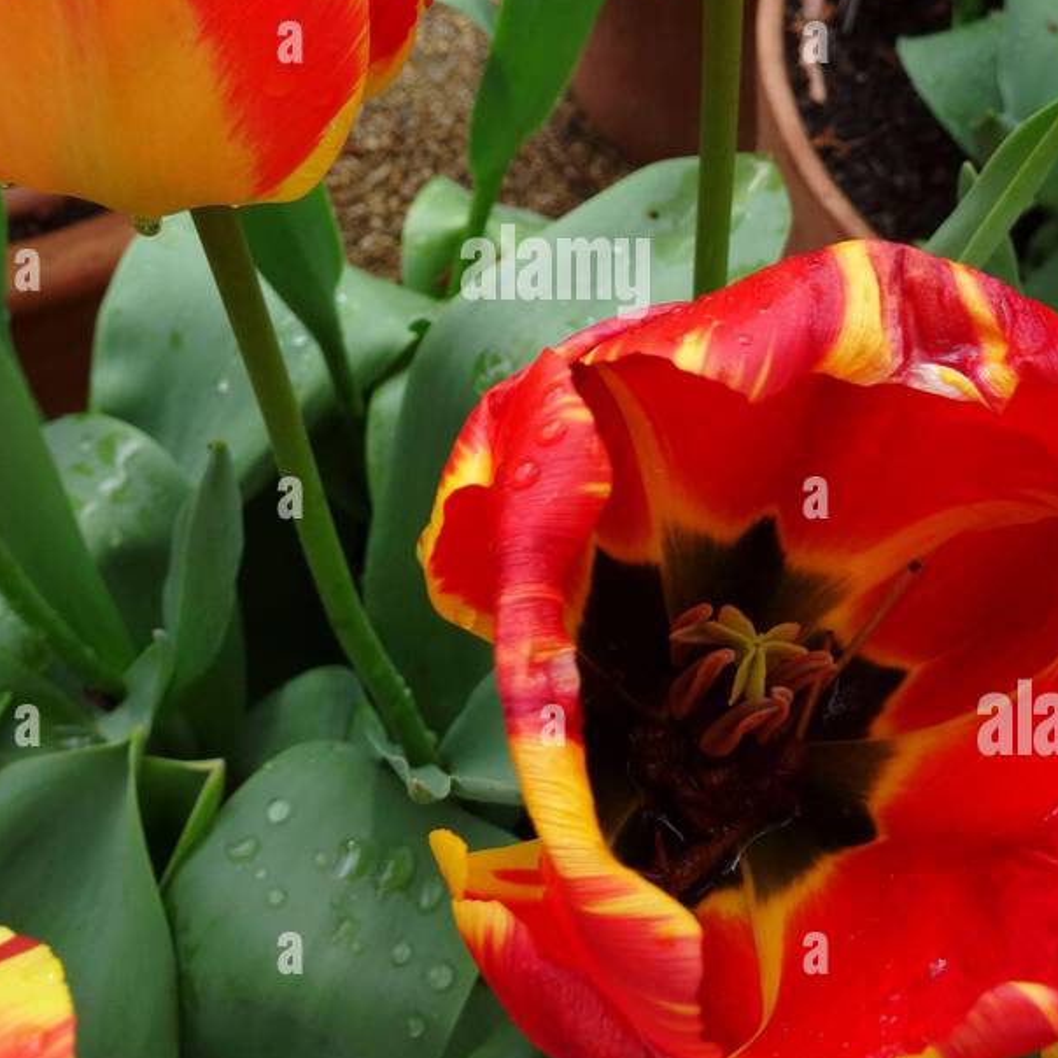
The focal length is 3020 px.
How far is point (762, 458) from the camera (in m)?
0.32
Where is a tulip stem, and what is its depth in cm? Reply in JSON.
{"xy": [307, 480], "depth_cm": 34.5}
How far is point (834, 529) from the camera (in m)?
0.33
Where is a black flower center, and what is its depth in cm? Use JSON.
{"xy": [726, 713], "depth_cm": 33.1}
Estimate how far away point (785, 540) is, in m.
0.34
